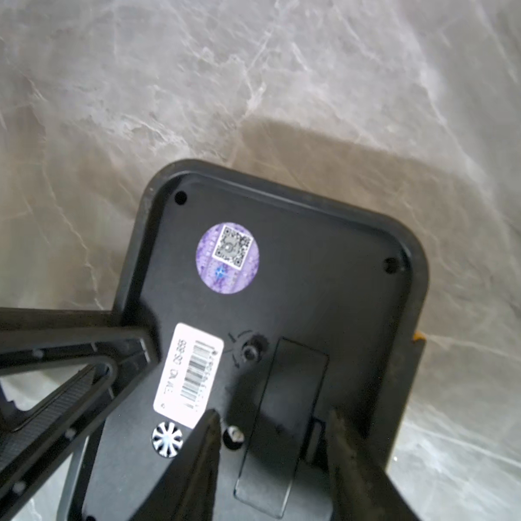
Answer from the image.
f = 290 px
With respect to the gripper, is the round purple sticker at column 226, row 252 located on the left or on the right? Left
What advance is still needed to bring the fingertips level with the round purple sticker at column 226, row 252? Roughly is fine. 0.04 m
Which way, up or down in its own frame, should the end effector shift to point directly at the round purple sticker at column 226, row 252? Up
